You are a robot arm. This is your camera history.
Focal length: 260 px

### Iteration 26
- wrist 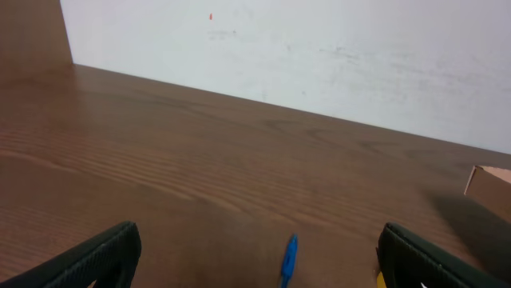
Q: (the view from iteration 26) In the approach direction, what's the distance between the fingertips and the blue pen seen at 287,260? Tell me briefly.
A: 120 millimeters.

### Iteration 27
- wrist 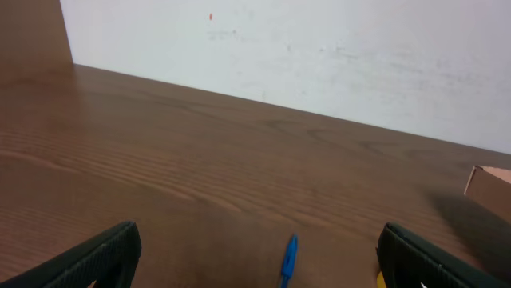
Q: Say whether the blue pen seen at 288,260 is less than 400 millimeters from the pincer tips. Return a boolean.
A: True

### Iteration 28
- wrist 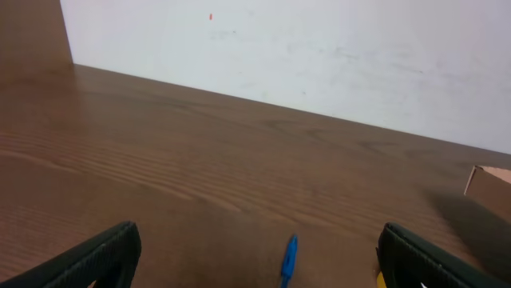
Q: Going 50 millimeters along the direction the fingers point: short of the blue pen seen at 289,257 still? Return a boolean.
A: True
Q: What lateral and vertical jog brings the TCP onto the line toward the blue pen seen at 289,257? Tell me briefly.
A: Move the gripper 35 millimeters right and 156 millimeters down.

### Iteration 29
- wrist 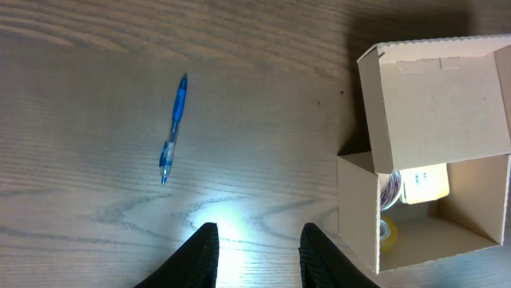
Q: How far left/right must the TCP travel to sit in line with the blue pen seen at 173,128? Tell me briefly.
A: From here, 109 millimeters left.

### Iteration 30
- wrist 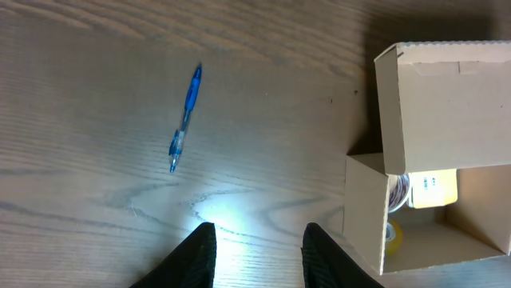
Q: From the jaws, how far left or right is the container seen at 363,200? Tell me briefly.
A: For the container seen at 363,200: 144 millimeters right.
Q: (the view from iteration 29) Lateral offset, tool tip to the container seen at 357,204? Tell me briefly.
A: Roughly 136 millimeters right.
